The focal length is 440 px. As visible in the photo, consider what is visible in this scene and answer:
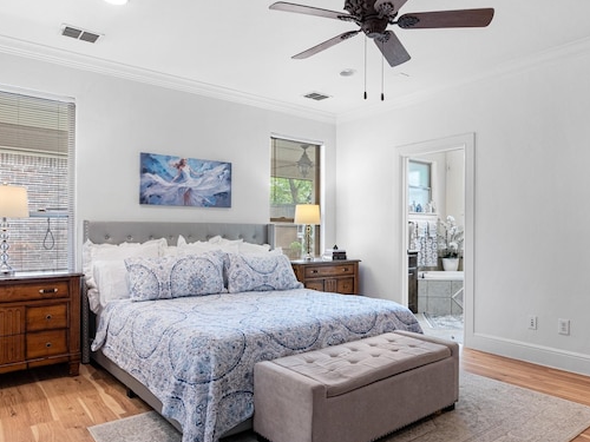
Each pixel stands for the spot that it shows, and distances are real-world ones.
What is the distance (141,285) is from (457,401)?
2.43 m

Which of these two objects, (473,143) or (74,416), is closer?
(74,416)

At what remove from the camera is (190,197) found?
4.67 metres

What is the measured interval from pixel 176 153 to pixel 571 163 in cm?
366

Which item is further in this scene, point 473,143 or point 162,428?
point 473,143

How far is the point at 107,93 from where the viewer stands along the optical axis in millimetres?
4195

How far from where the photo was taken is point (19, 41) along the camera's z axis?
12.0 feet

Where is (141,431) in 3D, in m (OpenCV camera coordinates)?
(-0.90, 1.23, 2.56)

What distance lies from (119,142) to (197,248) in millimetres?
1250

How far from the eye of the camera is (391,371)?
2393mm

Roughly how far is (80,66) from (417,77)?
3178 millimetres

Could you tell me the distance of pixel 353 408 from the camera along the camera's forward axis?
2.19 m

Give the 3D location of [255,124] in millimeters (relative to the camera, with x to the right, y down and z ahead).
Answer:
(-465, -1133, 5244)

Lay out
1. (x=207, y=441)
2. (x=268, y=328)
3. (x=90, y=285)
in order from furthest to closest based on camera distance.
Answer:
1. (x=90, y=285)
2. (x=268, y=328)
3. (x=207, y=441)

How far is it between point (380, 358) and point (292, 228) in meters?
3.35

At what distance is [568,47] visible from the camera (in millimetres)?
3718

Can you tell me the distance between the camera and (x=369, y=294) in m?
5.62

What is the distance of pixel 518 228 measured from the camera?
4084mm

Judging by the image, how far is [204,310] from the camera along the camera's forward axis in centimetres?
301

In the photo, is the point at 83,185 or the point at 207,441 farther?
the point at 83,185

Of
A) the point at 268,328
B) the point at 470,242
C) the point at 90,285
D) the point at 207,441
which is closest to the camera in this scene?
the point at 207,441

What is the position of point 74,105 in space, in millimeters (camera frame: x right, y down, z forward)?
(-2001, -1049, 4061)

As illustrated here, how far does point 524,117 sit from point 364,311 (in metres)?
2.44
